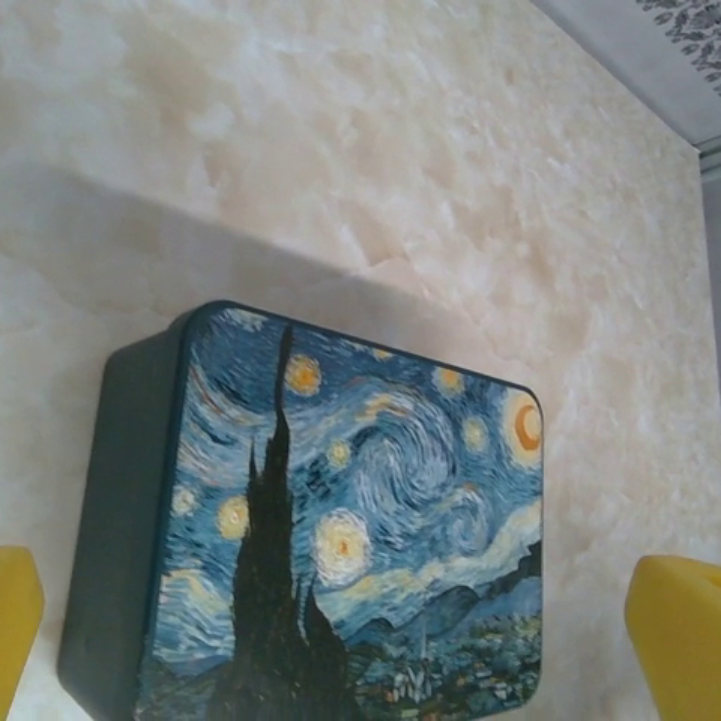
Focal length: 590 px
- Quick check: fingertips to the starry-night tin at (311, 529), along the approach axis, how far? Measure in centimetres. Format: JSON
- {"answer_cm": 6.9}
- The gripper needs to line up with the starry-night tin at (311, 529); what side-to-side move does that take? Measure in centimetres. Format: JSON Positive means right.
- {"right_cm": -0.7}
